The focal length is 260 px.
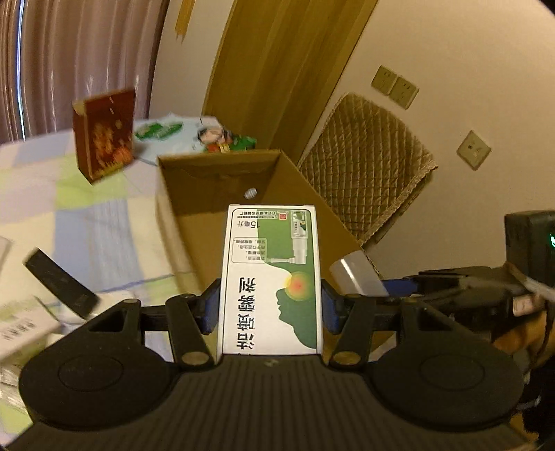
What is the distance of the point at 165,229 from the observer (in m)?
0.327

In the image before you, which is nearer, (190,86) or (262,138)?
(190,86)

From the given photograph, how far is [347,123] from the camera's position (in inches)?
32.46

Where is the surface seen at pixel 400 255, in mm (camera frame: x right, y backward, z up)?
(454, -828, -121)

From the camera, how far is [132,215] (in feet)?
1.290

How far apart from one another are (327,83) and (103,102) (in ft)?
2.587

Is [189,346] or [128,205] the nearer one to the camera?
[189,346]

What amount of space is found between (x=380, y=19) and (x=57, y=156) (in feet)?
3.444

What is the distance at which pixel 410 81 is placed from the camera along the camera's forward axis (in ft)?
2.125

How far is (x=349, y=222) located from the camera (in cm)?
85.9

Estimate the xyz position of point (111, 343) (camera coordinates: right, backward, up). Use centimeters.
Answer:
(-4.5, -5.7, -3.5)

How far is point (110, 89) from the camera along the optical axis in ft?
3.565

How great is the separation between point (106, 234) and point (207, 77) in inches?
20.90

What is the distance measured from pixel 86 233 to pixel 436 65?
3.167ft

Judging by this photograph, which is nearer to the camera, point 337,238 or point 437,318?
point 437,318

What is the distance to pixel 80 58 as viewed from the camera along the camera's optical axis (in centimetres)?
85.1

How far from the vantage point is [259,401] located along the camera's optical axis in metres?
0.044

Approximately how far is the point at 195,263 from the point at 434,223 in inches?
27.96

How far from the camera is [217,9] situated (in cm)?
54.2

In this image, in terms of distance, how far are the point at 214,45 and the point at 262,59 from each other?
148 millimetres

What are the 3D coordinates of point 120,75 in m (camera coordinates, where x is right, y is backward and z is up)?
(-0.819, -1.057, 0.790)

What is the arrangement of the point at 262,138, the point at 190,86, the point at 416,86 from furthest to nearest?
1. the point at 262,138
2. the point at 190,86
3. the point at 416,86

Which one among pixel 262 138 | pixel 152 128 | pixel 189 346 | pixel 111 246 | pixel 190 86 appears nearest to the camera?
pixel 189 346
